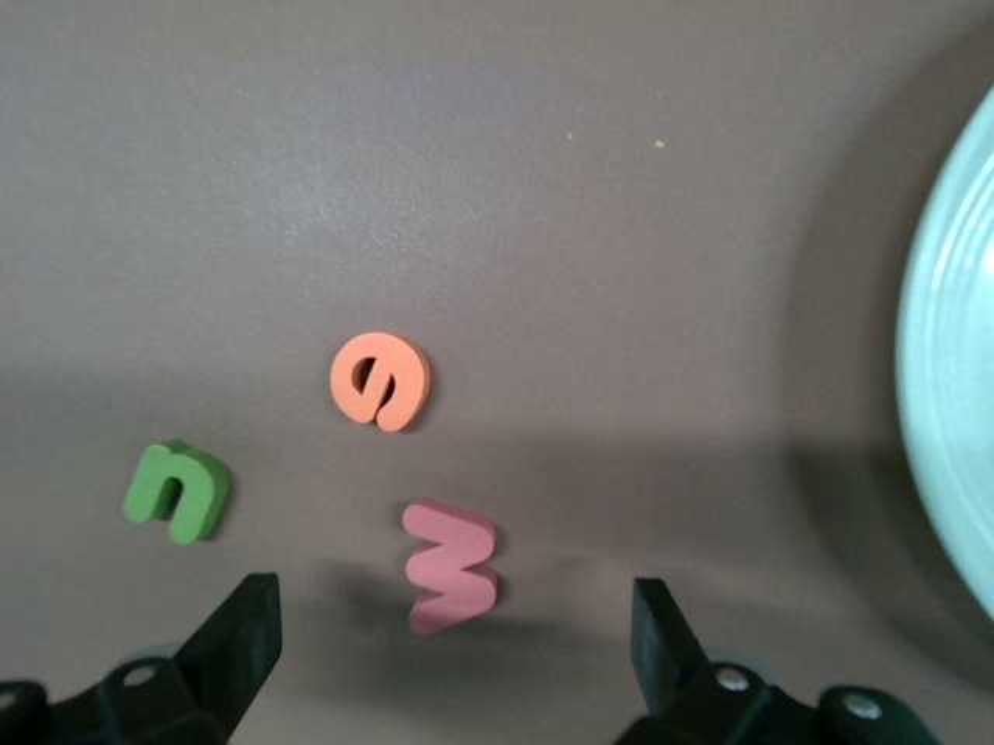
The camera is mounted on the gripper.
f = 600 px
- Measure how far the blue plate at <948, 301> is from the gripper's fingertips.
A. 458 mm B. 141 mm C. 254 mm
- B.
